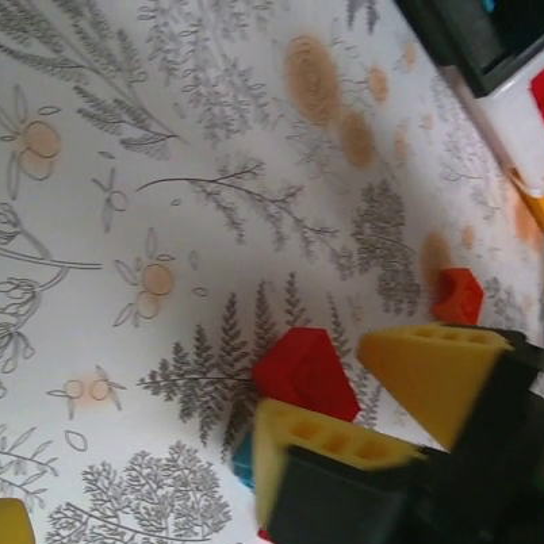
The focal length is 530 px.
Q: Going left to right through the image, is the orange brick seen at x=458, y=295 the first of the orange brick seen at x=458, y=295 and the blue brick seen at x=242, y=464 you would count?
A: no
Q: Which way does the blue brick seen at x=242, y=464 slide in the picture if it's pulled toward the orange brick seen at x=458, y=295, left or right?
A: right
